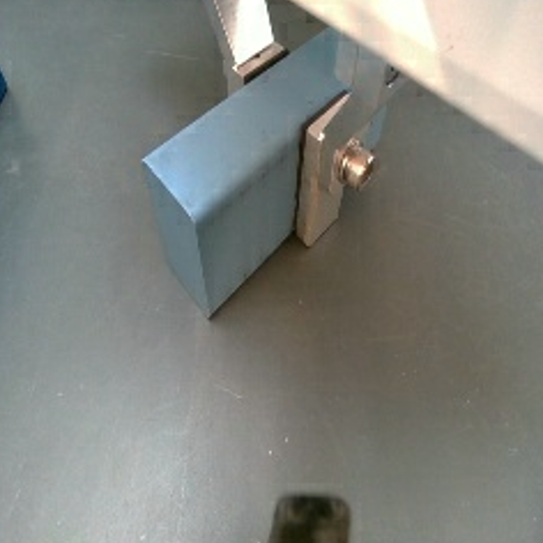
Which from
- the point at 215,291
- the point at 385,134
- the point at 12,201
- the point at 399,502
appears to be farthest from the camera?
the point at 385,134

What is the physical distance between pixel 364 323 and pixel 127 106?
0.452 feet

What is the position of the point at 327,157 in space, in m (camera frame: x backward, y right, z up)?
(-0.120, 0.019, 0.028)

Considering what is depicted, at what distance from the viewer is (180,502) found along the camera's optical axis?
100 millimetres

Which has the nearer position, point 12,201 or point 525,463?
point 525,463

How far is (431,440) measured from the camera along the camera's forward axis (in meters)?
0.110

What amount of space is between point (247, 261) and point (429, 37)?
0.080 metres

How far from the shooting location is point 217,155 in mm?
108

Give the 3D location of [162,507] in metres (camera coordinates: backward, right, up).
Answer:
(-0.099, -0.030, -0.049)

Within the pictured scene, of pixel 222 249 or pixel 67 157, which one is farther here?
pixel 67 157

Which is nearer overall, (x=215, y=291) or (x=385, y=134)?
(x=215, y=291)

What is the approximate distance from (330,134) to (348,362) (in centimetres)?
5.7

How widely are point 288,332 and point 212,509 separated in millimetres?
48

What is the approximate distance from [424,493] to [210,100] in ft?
0.512

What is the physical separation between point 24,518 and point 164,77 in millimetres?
159

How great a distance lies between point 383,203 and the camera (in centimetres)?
15.4

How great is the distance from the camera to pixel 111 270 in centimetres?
13.3

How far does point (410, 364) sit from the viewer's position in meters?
0.121

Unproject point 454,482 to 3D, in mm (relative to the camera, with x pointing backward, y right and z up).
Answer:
(-105, 53, -46)

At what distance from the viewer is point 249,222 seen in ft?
0.391

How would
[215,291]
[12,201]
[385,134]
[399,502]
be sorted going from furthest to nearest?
[385,134], [12,201], [215,291], [399,502]

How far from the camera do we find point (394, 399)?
11.6 cm

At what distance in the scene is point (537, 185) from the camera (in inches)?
6.38
